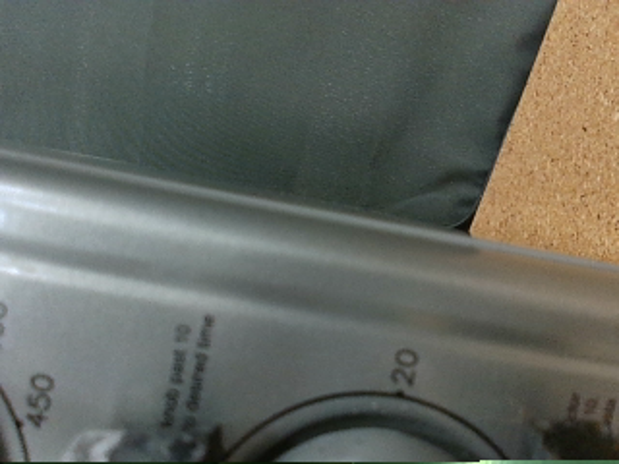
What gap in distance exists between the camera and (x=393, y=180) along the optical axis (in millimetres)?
343

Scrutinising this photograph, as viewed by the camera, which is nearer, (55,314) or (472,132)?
(55,314)

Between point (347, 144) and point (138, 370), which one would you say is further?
point (347, 144)

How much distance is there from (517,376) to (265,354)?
0.097 feet

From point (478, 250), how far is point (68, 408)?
0.052m

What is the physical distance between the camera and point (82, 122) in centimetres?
33.7

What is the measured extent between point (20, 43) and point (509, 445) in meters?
0.339

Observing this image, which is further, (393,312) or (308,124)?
(308,124)

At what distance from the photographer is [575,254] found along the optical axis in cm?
23.7

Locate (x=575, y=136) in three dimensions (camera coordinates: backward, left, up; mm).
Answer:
(-252, -108, 40)

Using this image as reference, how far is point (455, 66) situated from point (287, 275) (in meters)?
0.279

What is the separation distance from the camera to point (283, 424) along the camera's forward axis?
6.9 centimetres

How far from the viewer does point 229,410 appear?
6.8 centimetres

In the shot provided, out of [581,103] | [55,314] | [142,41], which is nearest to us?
[55,314]

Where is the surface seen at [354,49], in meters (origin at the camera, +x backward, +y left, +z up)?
(-0.320, -0.019, 0.098)

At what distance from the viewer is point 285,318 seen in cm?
6.8

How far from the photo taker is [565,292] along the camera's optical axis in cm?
7.1

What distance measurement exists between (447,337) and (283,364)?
1.9 centimetres

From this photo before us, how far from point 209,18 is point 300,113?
0.069 meters

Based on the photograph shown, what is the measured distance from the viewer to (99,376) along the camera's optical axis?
67 millimetres

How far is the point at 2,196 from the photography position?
6.8 centimetres

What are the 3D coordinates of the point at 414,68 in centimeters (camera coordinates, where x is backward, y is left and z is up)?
(-32.1, -5.2, 8.8)

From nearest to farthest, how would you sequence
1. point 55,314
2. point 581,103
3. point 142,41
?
1. point 55,314
2. point 581,103
3. point 142,41
